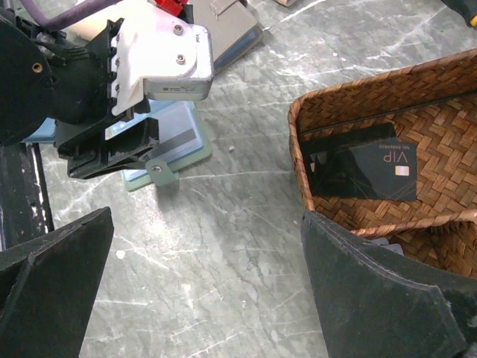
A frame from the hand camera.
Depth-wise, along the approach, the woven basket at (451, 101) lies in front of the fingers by 15.9 centimetres.
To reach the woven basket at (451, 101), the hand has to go right.
